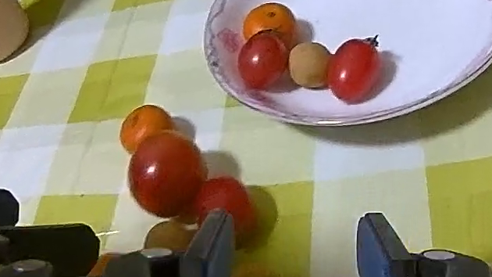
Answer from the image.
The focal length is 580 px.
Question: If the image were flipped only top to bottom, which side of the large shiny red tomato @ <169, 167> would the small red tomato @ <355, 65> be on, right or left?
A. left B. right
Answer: B

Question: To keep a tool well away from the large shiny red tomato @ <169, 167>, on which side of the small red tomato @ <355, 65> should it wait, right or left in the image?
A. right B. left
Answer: A

